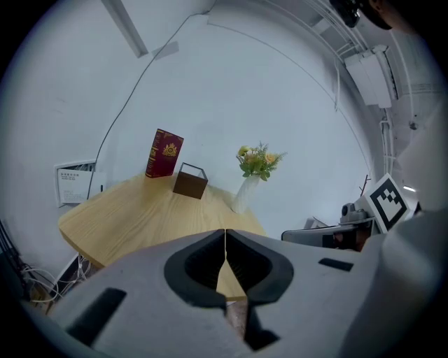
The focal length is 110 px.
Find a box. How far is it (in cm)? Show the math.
Position in the image: (190, 182)
Edge pixels: (177, 176), (206, 186)
Size in pixels = √((206 - 177)² + (186 - 176)²) = 31 px
Real size ≈ 12.6 cm
Depth = focal length × real size / size in pixels = 110 × 12.6 / 31 = 44.7 cm
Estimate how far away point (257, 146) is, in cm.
67.7
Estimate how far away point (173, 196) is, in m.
0.38
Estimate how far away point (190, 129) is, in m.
0.60
